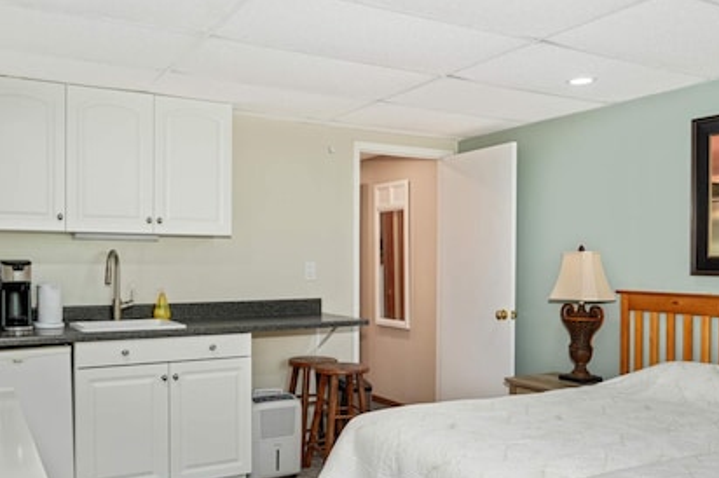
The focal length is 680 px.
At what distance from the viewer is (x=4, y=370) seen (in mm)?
3104

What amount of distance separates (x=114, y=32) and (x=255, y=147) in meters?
1.73

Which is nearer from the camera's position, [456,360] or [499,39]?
[499,39]

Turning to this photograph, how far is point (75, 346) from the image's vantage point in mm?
3303

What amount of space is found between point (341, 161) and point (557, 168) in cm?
144

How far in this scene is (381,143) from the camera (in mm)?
4930

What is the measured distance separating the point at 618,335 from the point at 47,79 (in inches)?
136

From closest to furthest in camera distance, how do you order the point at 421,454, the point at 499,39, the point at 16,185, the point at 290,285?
the point at 421,454
the point at 499,39
the point at 16,185
the point at 290,285

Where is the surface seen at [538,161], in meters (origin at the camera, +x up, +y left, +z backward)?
(0.51, -1.19, -4.65)

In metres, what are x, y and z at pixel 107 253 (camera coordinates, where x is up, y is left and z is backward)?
(-0.09, 1.48, -3.92)

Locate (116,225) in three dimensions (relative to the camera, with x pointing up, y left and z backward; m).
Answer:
(0.07, 1.34, -3.69)

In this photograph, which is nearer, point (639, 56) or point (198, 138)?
point (639, 56)

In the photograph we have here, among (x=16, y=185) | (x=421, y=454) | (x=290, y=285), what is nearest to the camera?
(x=421, y=454)

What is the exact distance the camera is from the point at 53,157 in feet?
11.5

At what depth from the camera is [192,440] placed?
3.61 metres

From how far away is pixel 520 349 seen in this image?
4.71 meters

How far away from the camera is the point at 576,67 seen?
3306mm

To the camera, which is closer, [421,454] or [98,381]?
[421,454]

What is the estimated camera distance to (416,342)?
5.84m

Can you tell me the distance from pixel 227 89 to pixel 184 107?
1.12 feet

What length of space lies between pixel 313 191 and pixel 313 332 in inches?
37.9

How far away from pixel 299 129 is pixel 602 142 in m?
1.91

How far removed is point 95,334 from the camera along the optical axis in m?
3.37
